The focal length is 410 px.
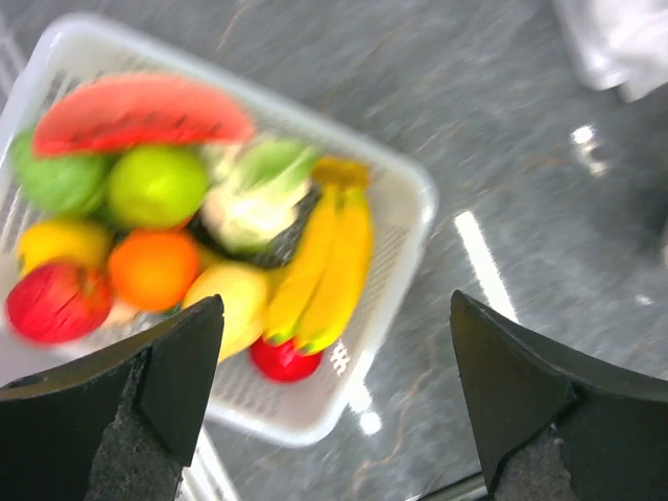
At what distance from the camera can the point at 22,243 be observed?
1.150 feet

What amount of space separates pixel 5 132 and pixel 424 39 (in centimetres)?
39.7

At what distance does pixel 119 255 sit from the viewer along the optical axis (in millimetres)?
336

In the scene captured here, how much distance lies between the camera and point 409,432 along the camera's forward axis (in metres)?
0.466

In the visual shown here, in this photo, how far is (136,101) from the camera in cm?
30.6

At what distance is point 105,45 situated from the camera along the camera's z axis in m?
0.333

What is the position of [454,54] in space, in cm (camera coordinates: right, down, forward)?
(12.3, -21.2, 43.6)

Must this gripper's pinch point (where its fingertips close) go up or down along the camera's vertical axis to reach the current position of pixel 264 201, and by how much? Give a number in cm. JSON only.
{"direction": "up", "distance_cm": 6.2}

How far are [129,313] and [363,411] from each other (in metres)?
0.268

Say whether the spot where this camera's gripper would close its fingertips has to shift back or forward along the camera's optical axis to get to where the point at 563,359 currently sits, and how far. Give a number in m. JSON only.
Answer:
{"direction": "back", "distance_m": 0.064}

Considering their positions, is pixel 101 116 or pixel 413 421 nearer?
pixel 101 116

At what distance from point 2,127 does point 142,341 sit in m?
0.341

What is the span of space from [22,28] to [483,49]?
0.485m

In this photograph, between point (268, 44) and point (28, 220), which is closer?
point (28, 220)

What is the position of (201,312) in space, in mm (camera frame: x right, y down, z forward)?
(-42, 19, 125)

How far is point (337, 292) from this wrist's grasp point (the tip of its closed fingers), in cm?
20.6

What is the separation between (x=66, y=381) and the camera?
0.073m

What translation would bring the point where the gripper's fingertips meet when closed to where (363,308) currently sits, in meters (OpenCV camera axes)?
(0.023, 0.033, 0.224)

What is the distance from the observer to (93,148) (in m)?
0.287

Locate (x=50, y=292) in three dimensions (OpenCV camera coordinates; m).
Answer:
(-0.210, 0.030, 0.294)

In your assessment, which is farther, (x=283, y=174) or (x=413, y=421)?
(x=413, y=421)

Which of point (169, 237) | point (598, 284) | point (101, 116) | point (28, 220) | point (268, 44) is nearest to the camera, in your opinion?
point (101, 116)

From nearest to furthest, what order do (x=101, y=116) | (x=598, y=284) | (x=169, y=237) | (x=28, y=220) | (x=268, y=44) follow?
1. (x=101, y=116)
2. (x=169, y=237)
3. (x=28, y=220)
4. (x=268, y=44)
5. (x=598, y=284)

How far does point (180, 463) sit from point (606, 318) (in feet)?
1.628

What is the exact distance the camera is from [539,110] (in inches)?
17.43

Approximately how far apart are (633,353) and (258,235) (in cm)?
44.3

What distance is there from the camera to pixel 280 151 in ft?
1.101
